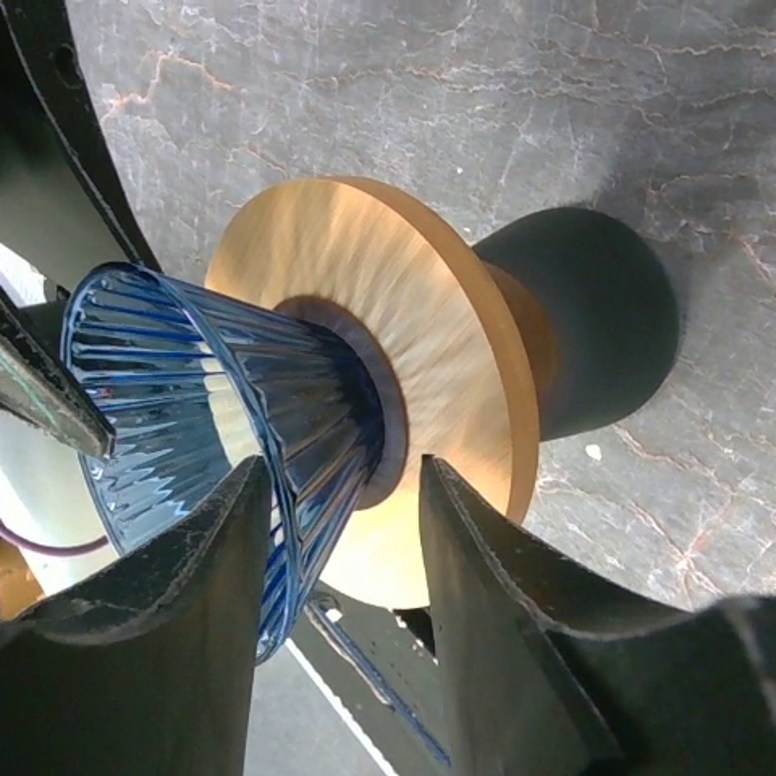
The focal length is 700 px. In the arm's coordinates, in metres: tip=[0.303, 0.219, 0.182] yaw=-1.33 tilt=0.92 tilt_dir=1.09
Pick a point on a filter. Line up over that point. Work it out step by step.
Filter: pixel (172, 364)
Going straight down, the gripper lands at: (343, 471)
Error right in the picture ≈ -0.065 m
Error up in the picture ≈ 0.011 m
Picture right, in the arm's axes = (cos(yaw), sin(yaw)) = (cos(-1.33), sin(-1.33)) = (0.238, -0.971)
Picture up, in the arm's axes = (-sin(yaw), cos(yaw)) = (0.971, 0.238)
Move = error right × picture right + error up × picture up = -0.065 × (0.238, -0.971) + 0.011 × (0.971, 0.238) = (-0.005, 0.066) m
New position = tip + move = (0.303, 0.219) + (-0.005, 0.066) = (0.298, 0.285) m
Length of the move = √((-0.005)² + 0.066²) = 0.066 m
Lined up before moving (within 0.02 m)? 0.066 ≥ 0.02, so no
